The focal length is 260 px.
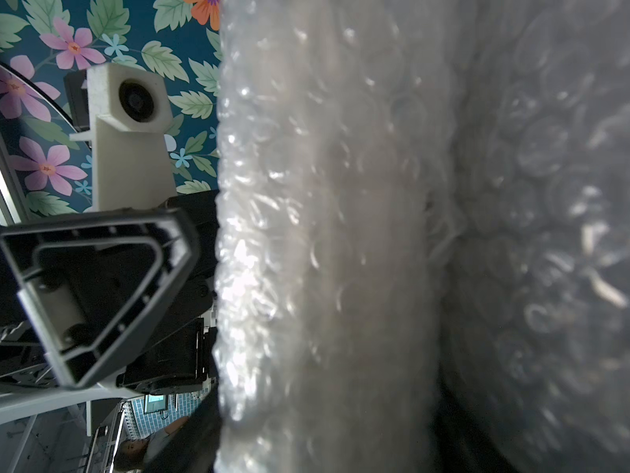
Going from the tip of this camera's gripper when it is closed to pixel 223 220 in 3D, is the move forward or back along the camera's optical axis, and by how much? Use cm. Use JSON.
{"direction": "back", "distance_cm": 3.0}

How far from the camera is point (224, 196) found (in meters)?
0.065

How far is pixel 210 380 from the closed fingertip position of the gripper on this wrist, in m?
0.324

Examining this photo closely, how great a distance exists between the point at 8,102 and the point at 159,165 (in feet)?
1.627

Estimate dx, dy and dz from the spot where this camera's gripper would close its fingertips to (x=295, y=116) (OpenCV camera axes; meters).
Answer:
(-0.006, -0.072, -0.041)

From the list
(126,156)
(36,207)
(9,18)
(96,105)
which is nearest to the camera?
(96,105)

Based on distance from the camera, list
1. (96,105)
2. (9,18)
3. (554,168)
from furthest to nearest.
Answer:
1. (9,18)
2. (96,105)
3. (554,168)

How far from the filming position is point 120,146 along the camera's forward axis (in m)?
0.159

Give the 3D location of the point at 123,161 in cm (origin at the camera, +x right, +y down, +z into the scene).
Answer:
(-11.7, -4.3, 16.2)

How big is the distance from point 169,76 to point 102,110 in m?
0.414

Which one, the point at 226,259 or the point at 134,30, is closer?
the point at 226,259

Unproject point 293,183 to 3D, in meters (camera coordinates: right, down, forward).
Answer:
(-0.005, -0.011, 0.057)

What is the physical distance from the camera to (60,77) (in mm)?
432

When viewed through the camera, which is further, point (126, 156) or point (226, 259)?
point (126, 156)

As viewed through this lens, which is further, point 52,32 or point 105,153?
point 52,32

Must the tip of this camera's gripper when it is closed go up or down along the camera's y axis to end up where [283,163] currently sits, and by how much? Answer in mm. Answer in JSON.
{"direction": "up", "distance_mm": 64}

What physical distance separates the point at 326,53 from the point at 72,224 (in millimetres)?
126

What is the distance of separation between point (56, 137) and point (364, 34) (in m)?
0.651

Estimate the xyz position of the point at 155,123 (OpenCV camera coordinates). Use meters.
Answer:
(-0.101, -0.067, 0.167)

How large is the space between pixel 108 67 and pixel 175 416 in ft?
9.521

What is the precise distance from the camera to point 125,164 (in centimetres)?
16.3

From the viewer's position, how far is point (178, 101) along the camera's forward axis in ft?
1.629

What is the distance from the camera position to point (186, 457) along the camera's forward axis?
0.068m

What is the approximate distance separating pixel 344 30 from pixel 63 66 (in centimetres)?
59.5

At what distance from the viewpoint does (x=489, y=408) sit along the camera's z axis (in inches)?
2.63

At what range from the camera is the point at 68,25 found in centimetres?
40.1

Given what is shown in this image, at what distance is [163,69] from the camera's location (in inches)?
18.23
